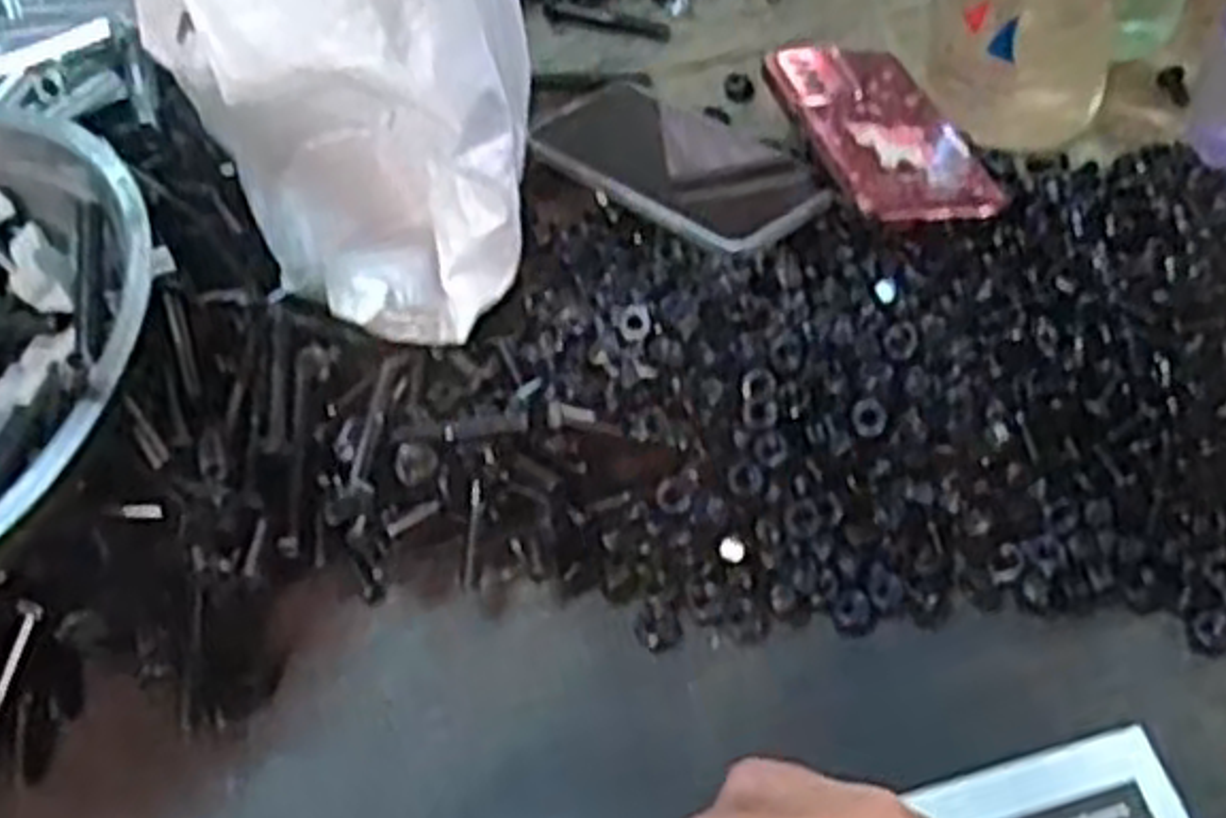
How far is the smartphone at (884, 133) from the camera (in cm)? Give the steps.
Opposite edges: (766, 56), (1003, 205)
True size parallel to the image plane ~ 14.1 cm
Apparent size = sqrt((1003 - 766)**2 + (205 - 56)**2) = 280 px
Focal length ~ 1390 px
Distance = focal length * true size / apparent size = 1390 * 14.1 / 280 = 70.0 cm
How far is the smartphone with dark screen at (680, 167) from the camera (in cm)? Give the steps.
Opposite edges: (556, 109), (800, 225)
True size parallel to the image plane ~ 13.7 cm
Apparent size = sqrt((800 - 556)**2 + (225 - 109)**2) = 270 px
Distance = focal length * true size / apparent size = 1390 * 13.7 / 270 = 70.5 cm
